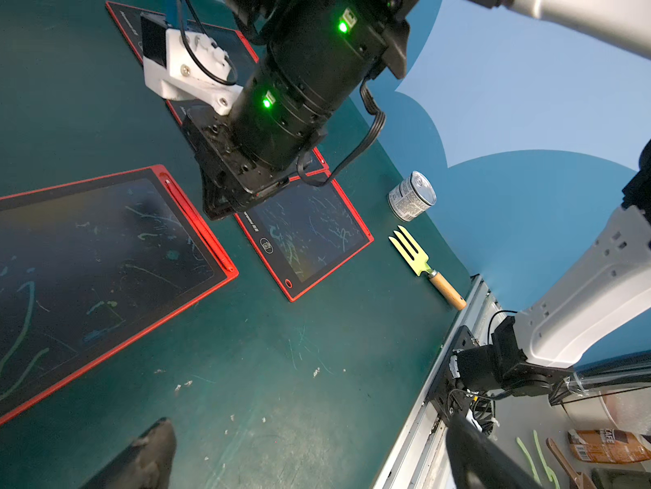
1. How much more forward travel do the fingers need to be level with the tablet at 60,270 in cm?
About 12.6 centimetres
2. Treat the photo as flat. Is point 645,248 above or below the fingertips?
Above
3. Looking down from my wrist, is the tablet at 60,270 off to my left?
Yes
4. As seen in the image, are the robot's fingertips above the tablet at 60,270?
No
